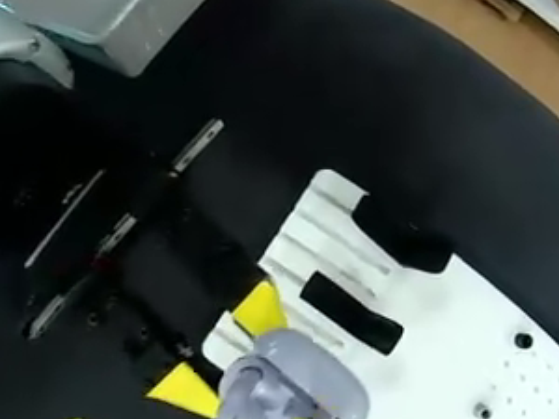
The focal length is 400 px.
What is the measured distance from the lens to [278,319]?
0.14 m

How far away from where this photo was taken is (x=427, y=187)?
286 mm

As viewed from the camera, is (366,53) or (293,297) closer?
(293,297)

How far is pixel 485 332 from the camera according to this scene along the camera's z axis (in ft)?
0.82

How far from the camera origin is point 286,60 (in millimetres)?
316

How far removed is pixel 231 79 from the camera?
0.31m

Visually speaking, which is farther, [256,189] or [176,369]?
[256,189]

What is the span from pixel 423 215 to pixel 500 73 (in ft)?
0.56

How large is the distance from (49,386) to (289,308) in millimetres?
202

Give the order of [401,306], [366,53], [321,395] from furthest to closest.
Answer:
[366,53], [401,306], [321,395]

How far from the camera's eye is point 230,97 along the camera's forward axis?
0.31m

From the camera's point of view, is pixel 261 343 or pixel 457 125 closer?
pixel 261 343

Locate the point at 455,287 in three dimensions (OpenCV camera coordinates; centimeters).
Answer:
(12.7, 4.9, 25.8)

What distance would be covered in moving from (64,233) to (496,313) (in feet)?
0.92

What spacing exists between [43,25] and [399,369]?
36.9cm

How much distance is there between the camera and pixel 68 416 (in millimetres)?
245

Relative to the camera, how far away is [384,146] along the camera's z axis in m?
0.29

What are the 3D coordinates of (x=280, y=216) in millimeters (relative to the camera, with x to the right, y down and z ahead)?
(1, 5, 283)

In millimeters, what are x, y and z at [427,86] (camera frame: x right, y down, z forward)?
(128, -107, 308)

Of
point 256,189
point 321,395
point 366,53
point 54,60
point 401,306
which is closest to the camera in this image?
point 321,395

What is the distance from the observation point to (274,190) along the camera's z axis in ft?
0.94

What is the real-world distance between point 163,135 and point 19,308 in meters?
0.19

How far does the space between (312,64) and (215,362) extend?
245mm
